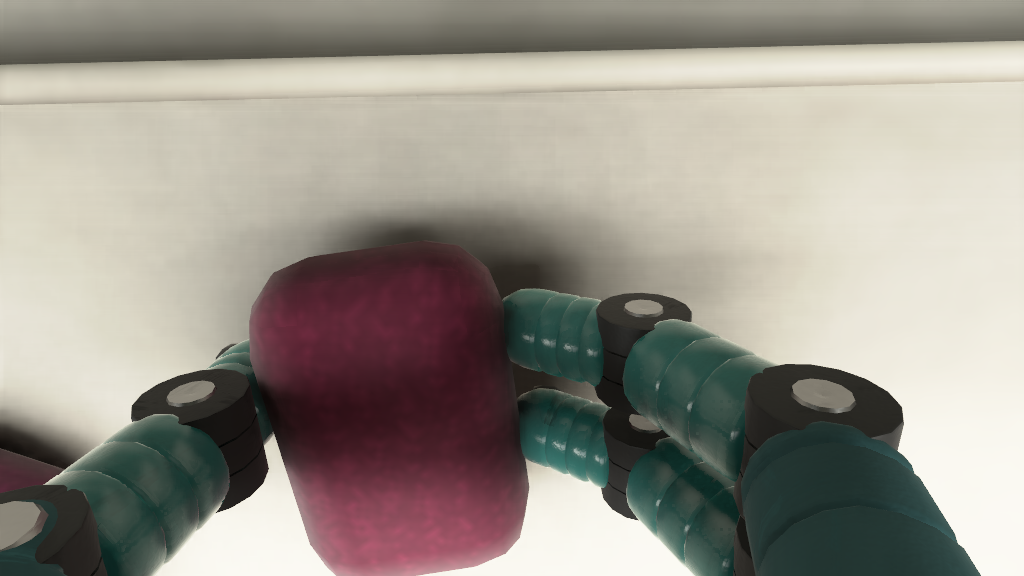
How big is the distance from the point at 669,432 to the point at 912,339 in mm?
81

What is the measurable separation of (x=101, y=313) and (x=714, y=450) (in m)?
0.130

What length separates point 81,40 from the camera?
11.6 cm

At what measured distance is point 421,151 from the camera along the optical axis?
0.120 meters

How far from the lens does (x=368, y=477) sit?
0.350 ft

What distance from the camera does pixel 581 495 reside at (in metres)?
0.151

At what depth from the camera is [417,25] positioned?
11.6 centimetres

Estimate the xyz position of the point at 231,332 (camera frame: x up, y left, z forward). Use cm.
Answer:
(-1.0, 6.3, 13.5)

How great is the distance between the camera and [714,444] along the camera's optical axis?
0.081 meters

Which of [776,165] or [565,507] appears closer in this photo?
[776,165]

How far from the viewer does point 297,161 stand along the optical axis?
121mm

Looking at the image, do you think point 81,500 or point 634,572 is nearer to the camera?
point 81,500

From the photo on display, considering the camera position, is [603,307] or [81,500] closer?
[81,500]

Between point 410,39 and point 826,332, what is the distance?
0.109 m

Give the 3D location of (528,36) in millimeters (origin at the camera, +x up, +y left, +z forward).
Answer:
(49, -3, 116)

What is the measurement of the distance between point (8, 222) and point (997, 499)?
0.239m

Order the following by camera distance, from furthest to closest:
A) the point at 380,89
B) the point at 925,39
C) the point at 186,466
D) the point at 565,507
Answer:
the point at 565,507 → the point at 925,39 → the point at 186,466 → the point at 380,89

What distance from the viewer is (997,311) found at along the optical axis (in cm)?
13.3

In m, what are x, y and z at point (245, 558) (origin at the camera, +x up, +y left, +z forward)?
(-0.071, 0.070, 0.159)

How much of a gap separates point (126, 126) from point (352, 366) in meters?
0.070

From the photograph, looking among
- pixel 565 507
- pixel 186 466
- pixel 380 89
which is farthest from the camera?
pixel 565 507

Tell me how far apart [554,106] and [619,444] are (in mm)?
65

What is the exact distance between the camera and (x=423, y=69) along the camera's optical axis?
2.44 inches
